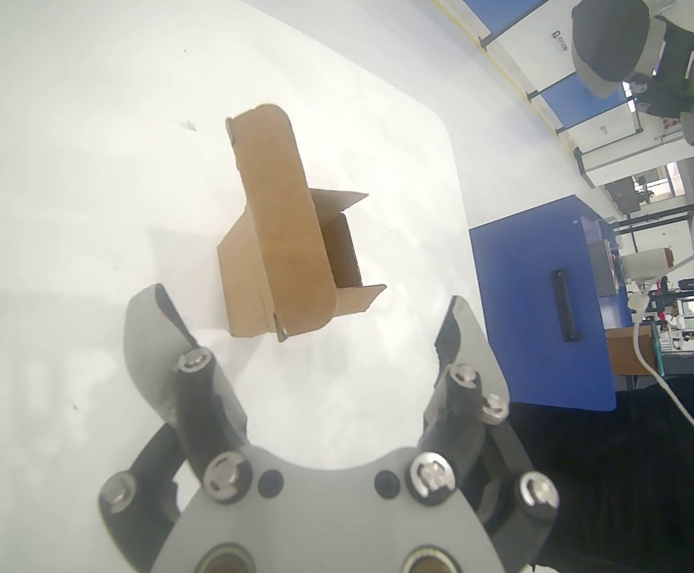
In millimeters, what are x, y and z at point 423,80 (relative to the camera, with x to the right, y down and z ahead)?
(550, -1487, 1993)

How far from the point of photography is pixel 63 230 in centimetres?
16.3

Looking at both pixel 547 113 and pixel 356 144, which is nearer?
pixel 356 144

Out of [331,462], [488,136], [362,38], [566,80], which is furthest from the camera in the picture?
[566,80]

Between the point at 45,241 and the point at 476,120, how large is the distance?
304.8cm

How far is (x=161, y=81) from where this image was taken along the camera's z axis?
21.9 centimetres

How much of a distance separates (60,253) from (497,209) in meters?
2.790

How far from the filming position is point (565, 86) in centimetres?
350.4

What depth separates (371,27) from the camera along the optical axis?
5.590 ft

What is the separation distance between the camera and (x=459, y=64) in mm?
2474

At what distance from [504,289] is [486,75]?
3.371 meters

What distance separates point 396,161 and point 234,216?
0.277 meters

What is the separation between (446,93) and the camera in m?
2.188

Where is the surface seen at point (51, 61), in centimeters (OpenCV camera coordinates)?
(-21.7, -16.6, 16.9)

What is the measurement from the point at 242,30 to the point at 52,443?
1.327 ft

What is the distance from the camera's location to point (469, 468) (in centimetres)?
6.4

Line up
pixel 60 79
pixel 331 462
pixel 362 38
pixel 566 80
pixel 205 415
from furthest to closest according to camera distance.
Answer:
pixel 566 80, pixel 362 38, pixel 331 462, pixel 60 79, pixel 205 415

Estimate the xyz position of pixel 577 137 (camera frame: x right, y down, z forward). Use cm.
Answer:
(374.6, -242.4, 445.0)

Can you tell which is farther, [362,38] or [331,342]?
[362,38]

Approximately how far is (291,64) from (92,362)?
0.364m

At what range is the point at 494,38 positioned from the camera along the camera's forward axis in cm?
287.2

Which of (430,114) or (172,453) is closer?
(172,453)

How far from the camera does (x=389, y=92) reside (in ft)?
1.462
